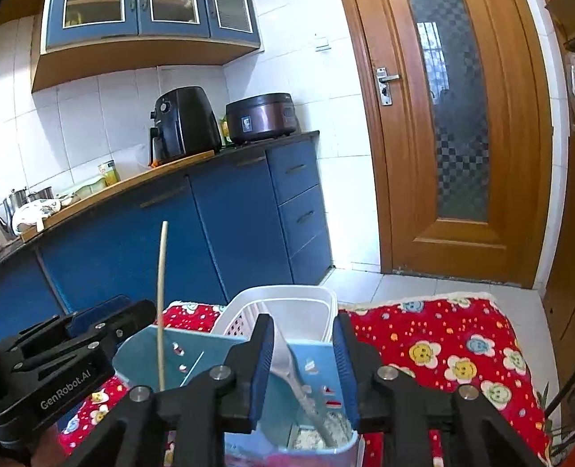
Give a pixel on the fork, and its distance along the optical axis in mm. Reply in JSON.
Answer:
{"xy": [298, 390], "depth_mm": 173}

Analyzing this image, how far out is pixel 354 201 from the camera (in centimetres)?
137.2

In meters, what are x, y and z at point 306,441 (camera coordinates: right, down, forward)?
(0.015, 0.191, 0.198)

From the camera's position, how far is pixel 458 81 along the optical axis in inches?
33.56

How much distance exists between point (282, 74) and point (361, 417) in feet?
4.902

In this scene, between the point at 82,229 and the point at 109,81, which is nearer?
the point at 82,229

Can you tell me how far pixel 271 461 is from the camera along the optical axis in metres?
0.140

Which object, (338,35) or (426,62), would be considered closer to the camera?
(426,62)

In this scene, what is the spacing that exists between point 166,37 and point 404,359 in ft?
3.991

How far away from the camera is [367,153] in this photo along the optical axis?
1229 millimetres

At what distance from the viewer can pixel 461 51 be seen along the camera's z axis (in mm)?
778

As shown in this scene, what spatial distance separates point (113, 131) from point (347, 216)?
4.004ft

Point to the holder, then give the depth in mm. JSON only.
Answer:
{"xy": [212, 358], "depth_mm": 200}

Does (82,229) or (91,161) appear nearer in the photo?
(82,229)

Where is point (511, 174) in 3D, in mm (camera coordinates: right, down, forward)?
(959, -280, 867)

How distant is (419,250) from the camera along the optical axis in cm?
126.0

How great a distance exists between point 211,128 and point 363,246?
3.207 ft

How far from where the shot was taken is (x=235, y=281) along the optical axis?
928 mm

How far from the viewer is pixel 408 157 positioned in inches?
44.10
